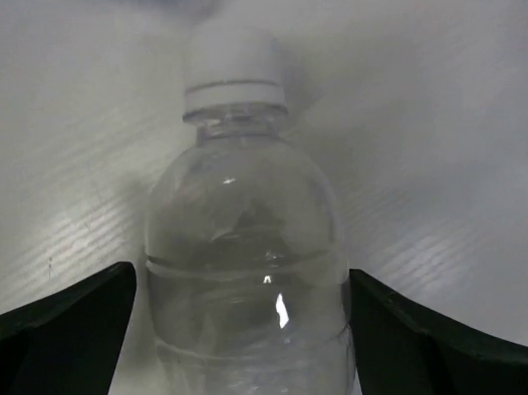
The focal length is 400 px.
Question: Checking: how far is the bottle at (x=247, y=262) from my camera right now? Write numbers in words.
Answer: fourteen centimetres

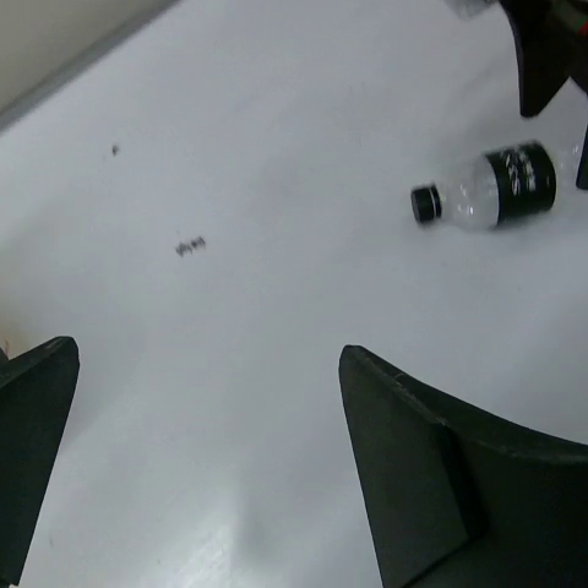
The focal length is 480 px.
Question: Checking: how far is the bottle at (x=512, y=183) from my camera right now? Write numbers in words.
Answer: thirty-nine centimetres

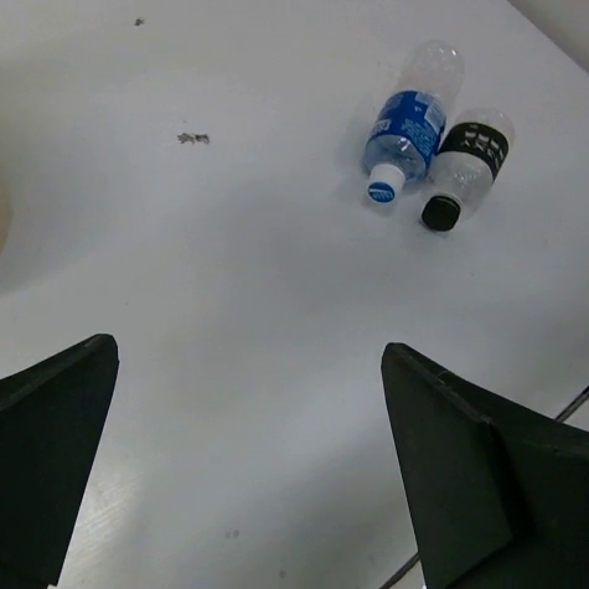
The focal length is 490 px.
Question: Checking: how far is the bottle at (x=403, y=143) from my camera right now? Write numbers in words.
Answer: forty-three centimetres

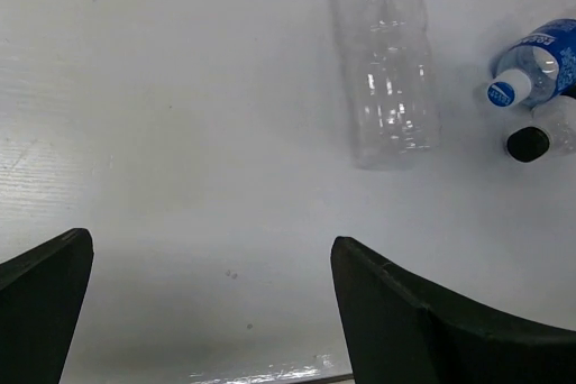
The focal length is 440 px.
Question: Checking: how far is the bottle at (x=380, y=11) from my camera right now? Write numbers in words.
Answer: thirty-nine centimetres

